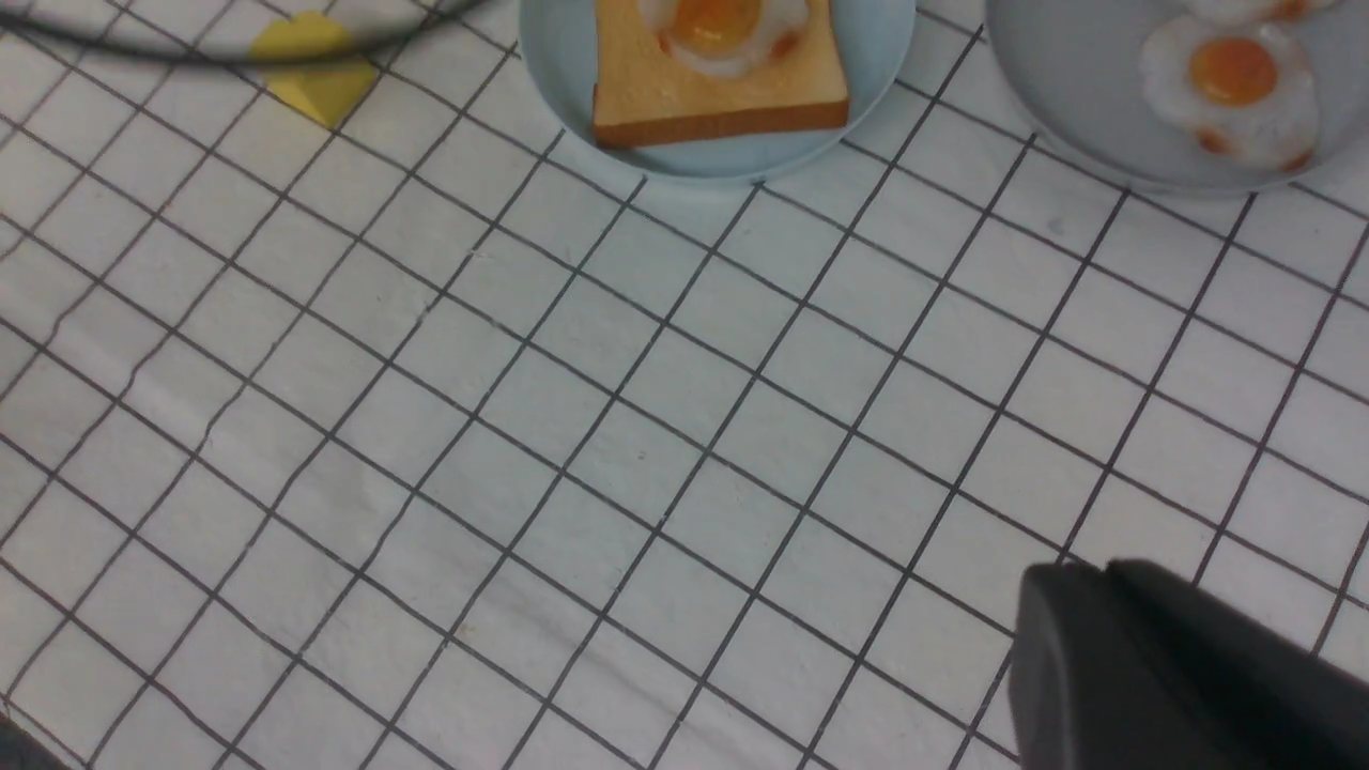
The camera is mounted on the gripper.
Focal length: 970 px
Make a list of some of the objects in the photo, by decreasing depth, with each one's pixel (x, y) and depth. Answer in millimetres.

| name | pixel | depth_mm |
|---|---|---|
| light blue plate | [558, 37] | 475 |
| yellow block | [324, 94] | 464 |
| gray plate | [1071, 66] | 456 |
| bread slice | [643, 96] | 443 |
| fried egg | [1248, 96] | 437 |

